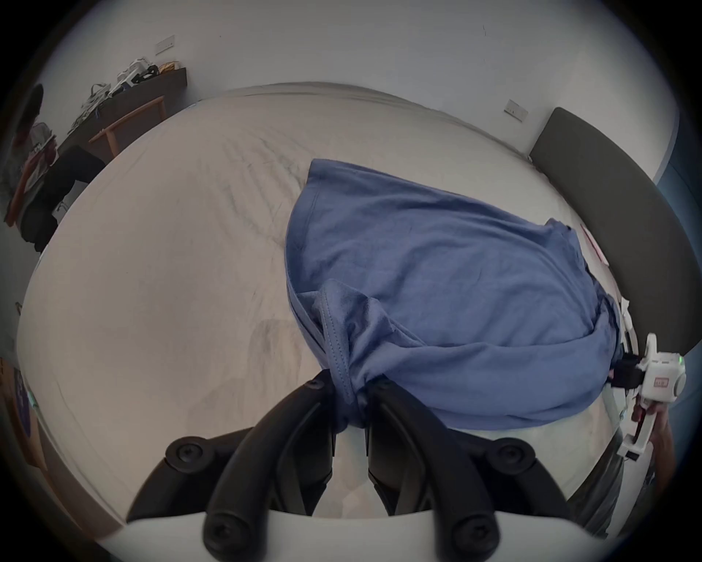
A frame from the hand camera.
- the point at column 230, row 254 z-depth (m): 0.166
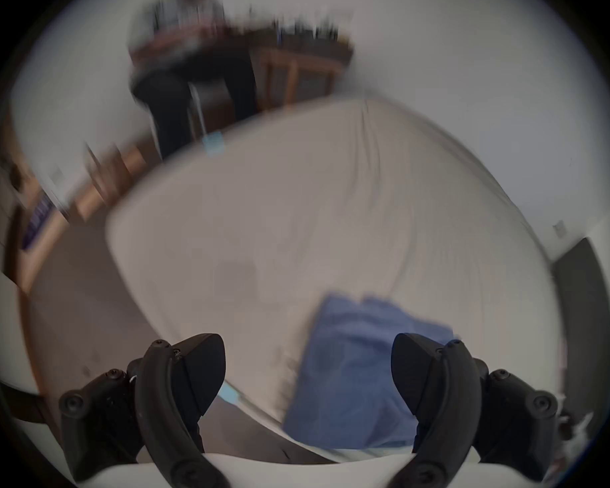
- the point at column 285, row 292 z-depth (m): 0.279
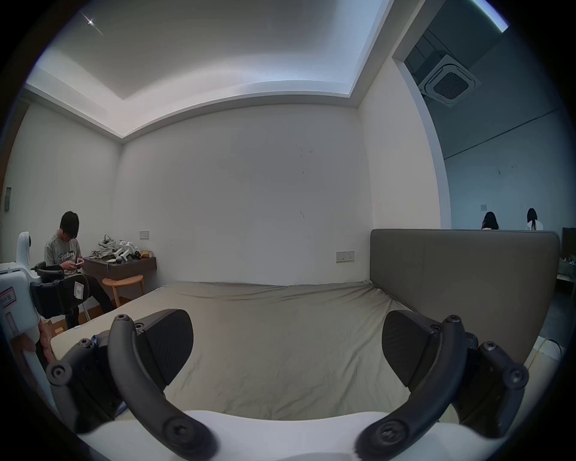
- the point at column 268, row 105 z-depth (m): 1.489
